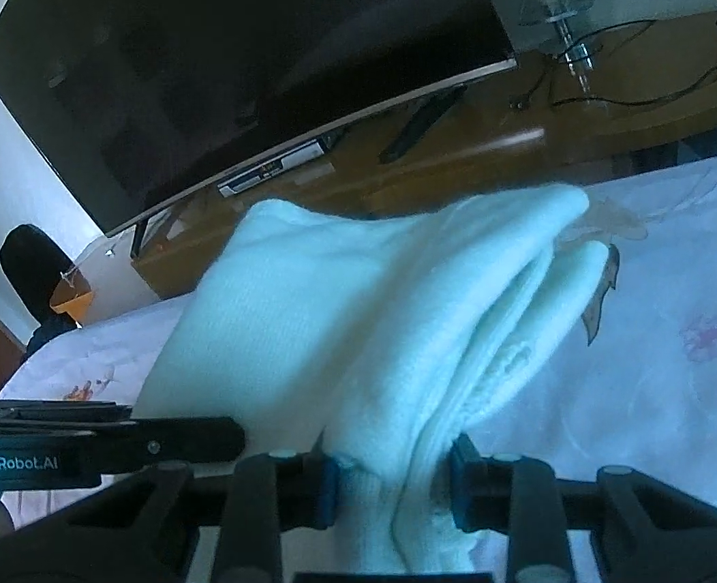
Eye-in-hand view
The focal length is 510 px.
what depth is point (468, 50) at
Around 676 millimetres.

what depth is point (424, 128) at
Around 766 millimetres.

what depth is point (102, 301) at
Around 1147 millimetres.

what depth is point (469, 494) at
Around 95 millimetres.

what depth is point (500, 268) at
Around 129 millimetres.

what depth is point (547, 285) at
Around 135 millimetres.

